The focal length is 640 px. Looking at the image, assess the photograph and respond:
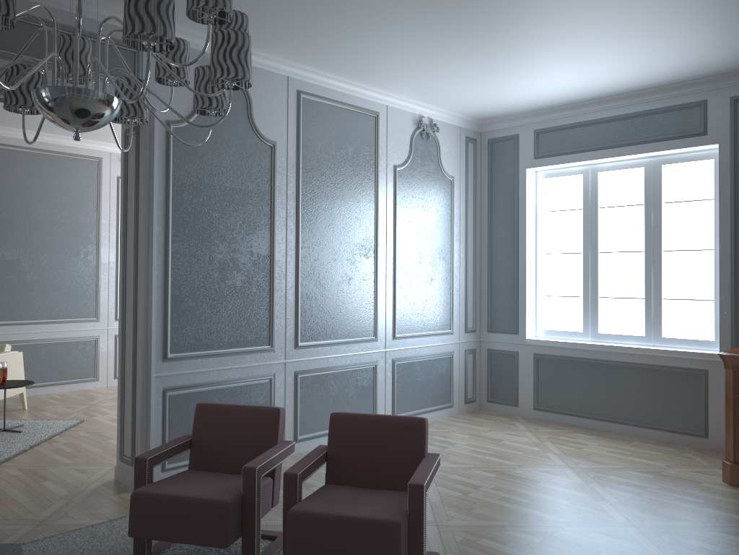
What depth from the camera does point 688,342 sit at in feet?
16.4

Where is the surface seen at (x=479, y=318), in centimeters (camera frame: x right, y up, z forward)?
(106, -50, 615)

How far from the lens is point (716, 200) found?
4.87 m

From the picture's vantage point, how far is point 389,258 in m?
5.24

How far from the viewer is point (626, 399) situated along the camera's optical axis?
5.16 metres

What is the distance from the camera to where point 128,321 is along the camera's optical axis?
3858mm

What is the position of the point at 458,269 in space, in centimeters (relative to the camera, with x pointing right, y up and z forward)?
(82, -3, 592)

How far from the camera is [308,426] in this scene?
15.1 feet

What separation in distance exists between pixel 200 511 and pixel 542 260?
13.7 ft

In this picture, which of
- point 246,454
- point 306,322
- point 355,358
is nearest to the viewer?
point 246,454

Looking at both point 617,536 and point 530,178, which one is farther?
point 530,178

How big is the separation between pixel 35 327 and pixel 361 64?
4.58 meters

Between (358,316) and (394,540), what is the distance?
2735 mm

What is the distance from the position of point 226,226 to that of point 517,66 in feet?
7.57

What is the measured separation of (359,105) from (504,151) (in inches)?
66.0

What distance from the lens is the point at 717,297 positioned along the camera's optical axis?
4.85 meters

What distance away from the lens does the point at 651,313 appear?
5.20 metres

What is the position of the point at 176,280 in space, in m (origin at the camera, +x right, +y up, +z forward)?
(-1.17, -0.08, 3.88)

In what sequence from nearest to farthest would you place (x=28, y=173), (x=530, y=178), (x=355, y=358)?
(x=355, y=358)
(x=530, y=178)
(x=28, y=173)

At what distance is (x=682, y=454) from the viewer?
4.57 m

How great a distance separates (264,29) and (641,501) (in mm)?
3517

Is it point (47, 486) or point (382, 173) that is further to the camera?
point (382, 173)

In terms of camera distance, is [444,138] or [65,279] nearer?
[444,138]
